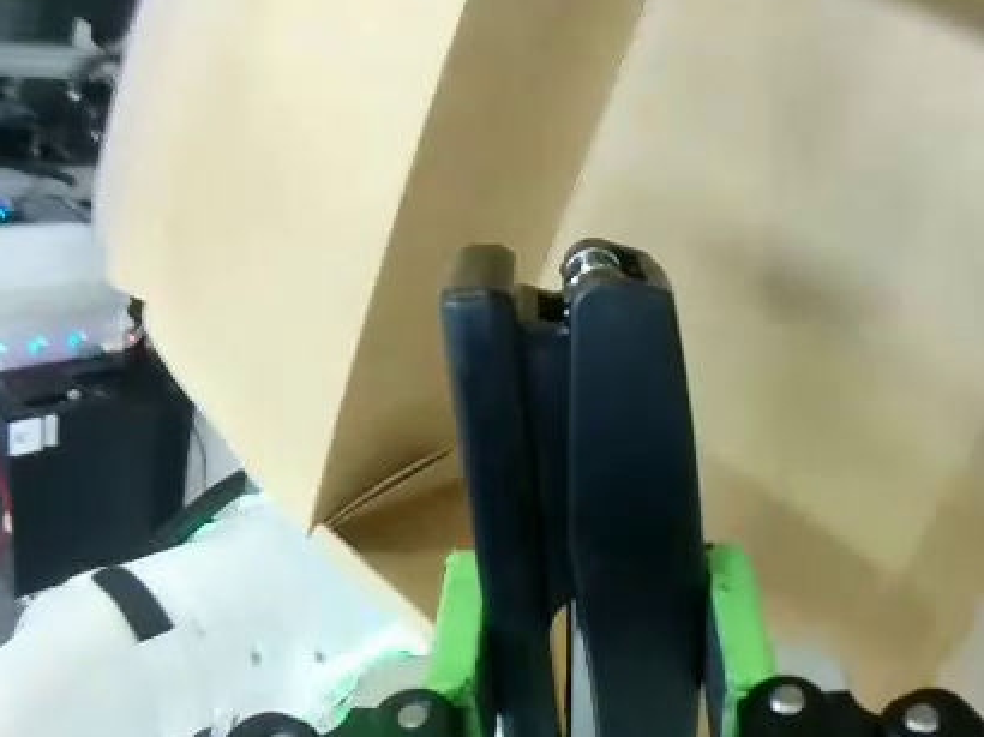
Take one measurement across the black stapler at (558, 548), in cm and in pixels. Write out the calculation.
True span ≈ 3.3 cm
Edge pixels: (478, 559), (699, 529)
Apparent span = √((699 - 478)² + (559 - 529)²) = 223 px
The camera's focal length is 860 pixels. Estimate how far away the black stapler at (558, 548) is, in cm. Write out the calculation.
Distance from the camera = focal length · true span / apparent span = 860 · 3.3 / 223 = 12.7 cm
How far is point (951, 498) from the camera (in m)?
0.242
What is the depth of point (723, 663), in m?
0.115
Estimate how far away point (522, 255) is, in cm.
29.6
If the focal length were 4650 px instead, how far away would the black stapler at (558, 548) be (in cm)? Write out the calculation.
Distance from the camera = focal length · true span / apparent span = 4650 · 3.3 / 223 = 68.8 cm
